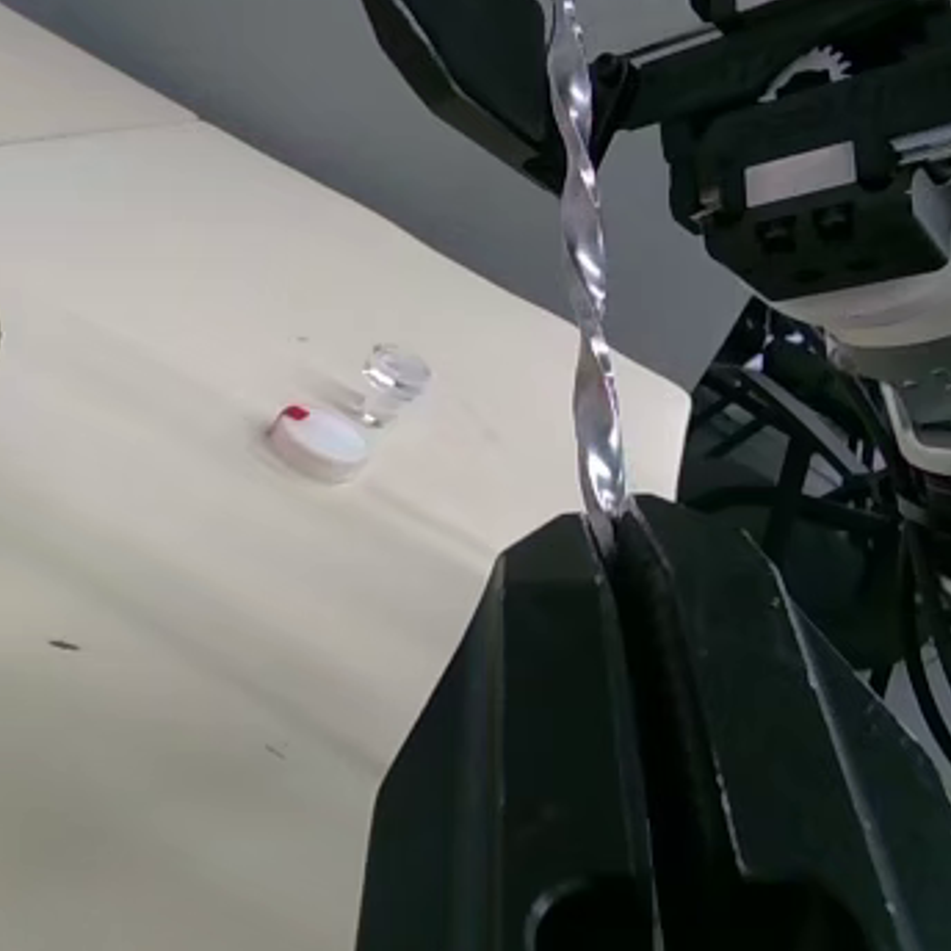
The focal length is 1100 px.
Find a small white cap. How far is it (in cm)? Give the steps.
Pixel: (316, 440)
Edge pixels: (276, 421), (363, 464)
Size in pixels = sqrt((363 - 276)^2 + (464 - 421)^2) = 97 px
Actual size: about 3.7 cm
Depth = focal length * actual size / size in pixels = 1100 * 3.7 / 97 = 42.0 cm
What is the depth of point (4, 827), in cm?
23.5
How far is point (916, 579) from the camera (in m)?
0.340
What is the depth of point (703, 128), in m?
0.184
